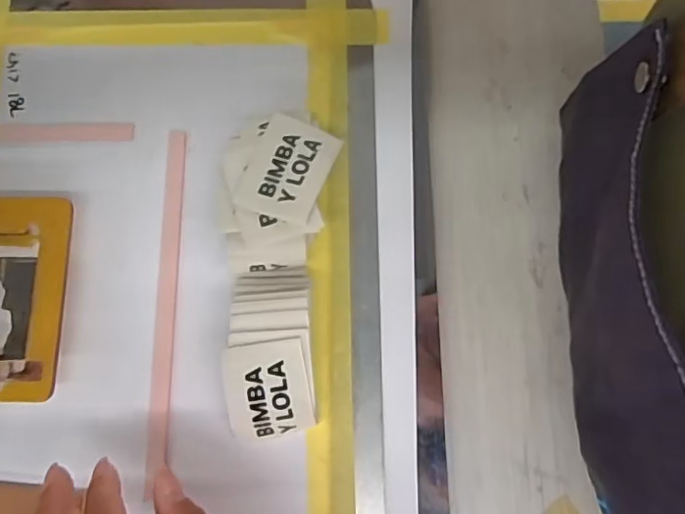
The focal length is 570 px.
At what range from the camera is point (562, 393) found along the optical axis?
0.32 meters

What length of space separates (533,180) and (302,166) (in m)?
0.14

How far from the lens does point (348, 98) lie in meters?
0.33

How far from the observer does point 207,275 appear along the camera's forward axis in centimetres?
30.8

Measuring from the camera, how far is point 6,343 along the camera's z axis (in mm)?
297

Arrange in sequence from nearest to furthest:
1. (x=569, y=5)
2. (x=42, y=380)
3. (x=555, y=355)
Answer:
(x=42, y=380) < (x=555, y=355) < (x=569, y=5)

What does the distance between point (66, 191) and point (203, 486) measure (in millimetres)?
179

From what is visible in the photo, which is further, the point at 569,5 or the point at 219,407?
the point at 569,5

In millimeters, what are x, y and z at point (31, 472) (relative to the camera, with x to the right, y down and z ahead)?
(-159, 109, 282)

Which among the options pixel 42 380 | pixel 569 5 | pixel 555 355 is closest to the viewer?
pixel 42 380

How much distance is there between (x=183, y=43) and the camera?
0.34 m

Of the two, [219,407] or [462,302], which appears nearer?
[219,407]

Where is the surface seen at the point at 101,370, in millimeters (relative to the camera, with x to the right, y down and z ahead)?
(-129, 60, 297)

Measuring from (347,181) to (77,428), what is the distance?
194 millimetres

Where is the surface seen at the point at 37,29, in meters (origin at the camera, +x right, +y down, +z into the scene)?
(-0.189, -0.141, 0.336)

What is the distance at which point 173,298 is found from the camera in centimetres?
30.7

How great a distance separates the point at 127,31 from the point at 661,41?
0.28 meters

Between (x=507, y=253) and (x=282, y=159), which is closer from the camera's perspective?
(x=282, y=159)

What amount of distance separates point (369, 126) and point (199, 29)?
12.1 centimetres

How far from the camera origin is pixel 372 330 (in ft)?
1.00

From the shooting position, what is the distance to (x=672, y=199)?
0.22 m

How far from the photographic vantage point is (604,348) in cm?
23.4

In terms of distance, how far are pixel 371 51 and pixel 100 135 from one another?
16.8 cm
